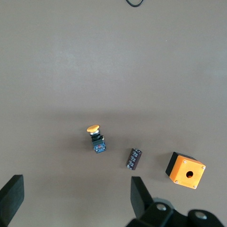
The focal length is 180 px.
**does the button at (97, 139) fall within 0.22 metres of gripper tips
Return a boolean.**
False

